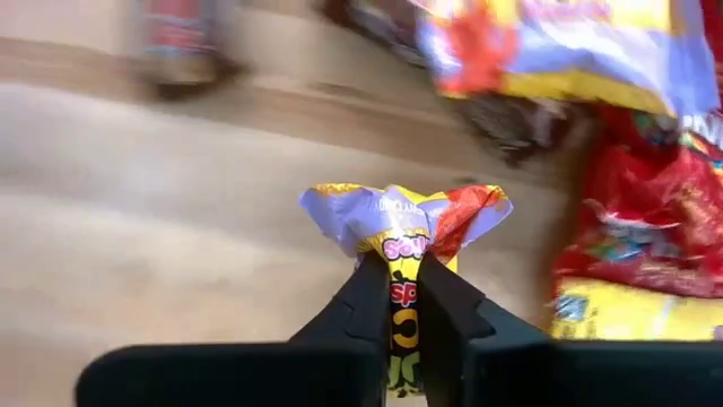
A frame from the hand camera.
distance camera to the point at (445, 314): 0.068 m
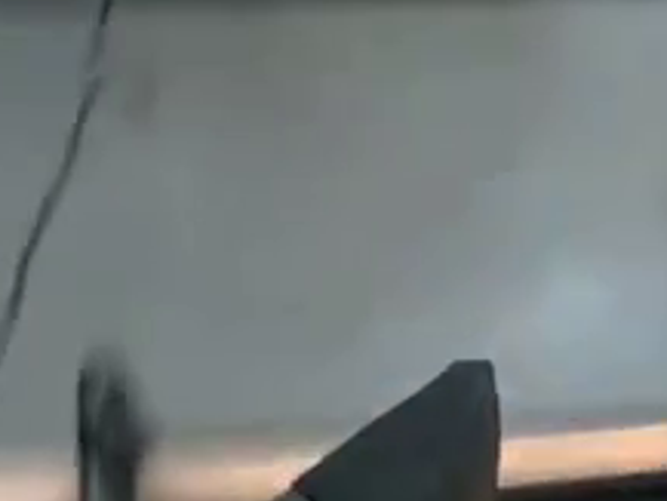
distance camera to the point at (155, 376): 1.381 m
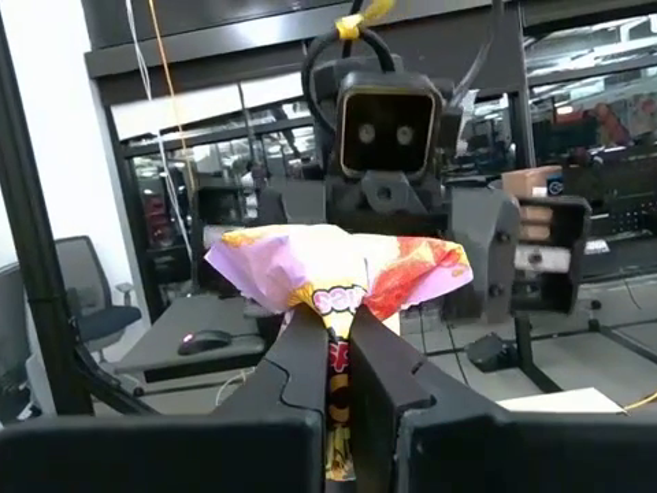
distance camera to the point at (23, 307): 1.682 m
